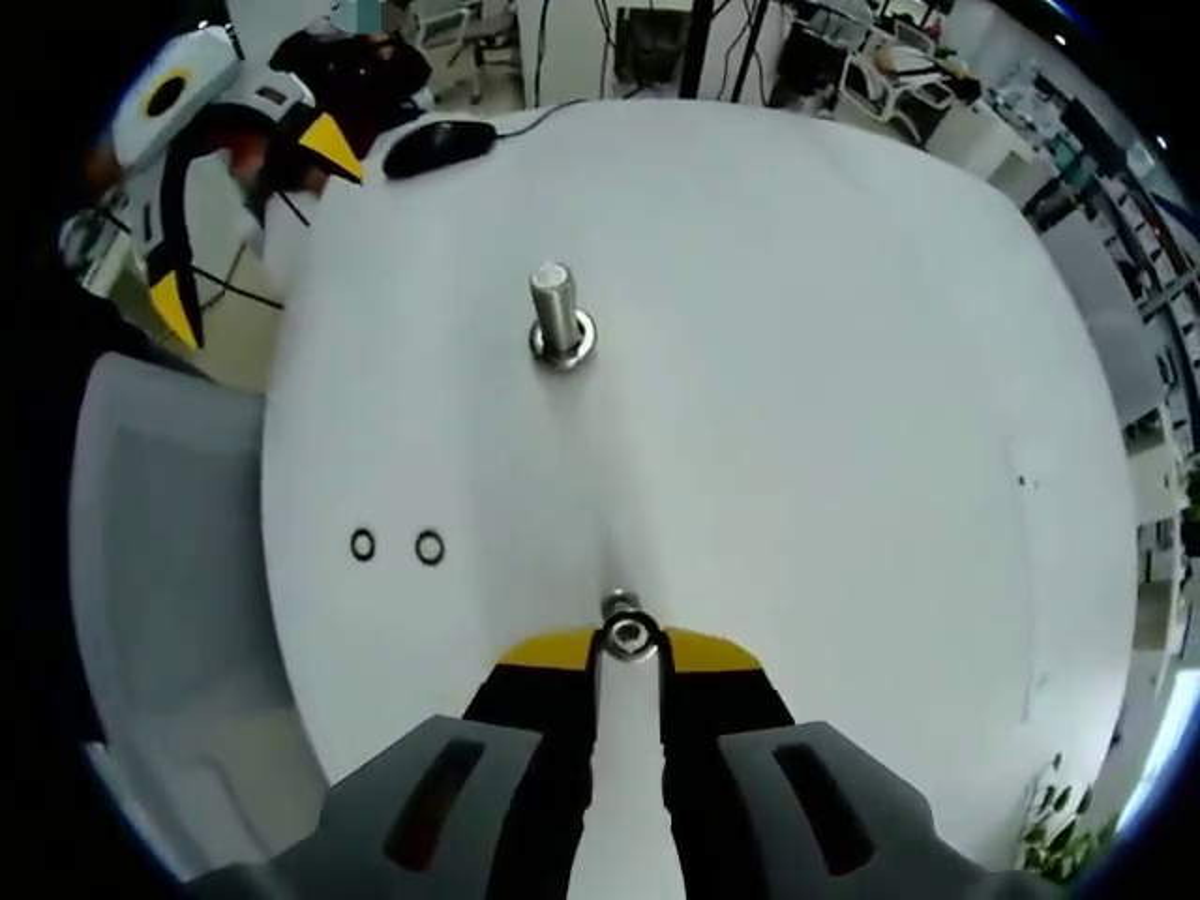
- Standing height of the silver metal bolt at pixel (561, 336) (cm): 6.8
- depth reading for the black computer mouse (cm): 25.0
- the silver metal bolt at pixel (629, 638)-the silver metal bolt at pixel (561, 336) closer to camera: silver metal bolt at pixel (629, 638)
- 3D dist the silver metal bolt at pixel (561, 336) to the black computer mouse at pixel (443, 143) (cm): 26.4
